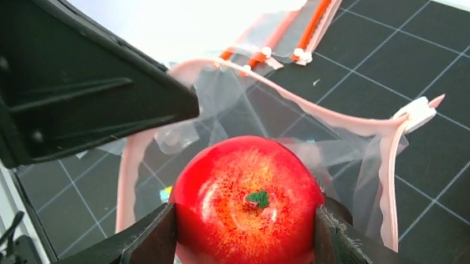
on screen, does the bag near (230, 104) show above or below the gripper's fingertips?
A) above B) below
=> A) above
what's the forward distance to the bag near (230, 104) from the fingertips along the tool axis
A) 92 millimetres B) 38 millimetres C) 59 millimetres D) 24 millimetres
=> C) 59 millimetres
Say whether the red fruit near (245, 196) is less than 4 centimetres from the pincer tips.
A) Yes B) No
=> A) Yes
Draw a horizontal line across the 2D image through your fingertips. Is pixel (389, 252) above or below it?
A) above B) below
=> B) below
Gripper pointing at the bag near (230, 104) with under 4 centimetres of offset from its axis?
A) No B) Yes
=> B) Yes
